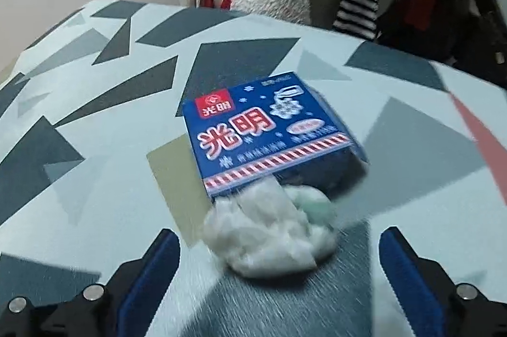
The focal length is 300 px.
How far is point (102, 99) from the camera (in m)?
0.257
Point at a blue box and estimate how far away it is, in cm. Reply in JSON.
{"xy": [268, 126], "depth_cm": 16.9}
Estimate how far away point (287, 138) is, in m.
0.163
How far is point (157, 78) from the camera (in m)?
0.274
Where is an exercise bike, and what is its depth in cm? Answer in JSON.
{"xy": [470, 14], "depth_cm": 68.2}
